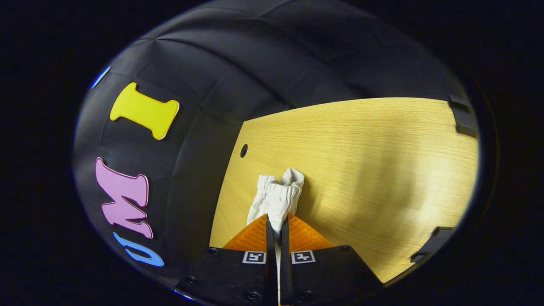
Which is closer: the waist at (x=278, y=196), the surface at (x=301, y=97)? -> That's the waist at (x=278, y=196).
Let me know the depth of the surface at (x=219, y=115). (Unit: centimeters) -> It's roughly 56.9 cm from the lens.
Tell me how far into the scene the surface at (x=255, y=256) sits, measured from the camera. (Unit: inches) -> It's 2.4 in away.
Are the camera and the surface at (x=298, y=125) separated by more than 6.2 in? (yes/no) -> yes
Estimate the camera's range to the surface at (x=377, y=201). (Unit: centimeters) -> 12.9 cm.
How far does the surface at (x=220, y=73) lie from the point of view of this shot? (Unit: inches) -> 21.3 in.
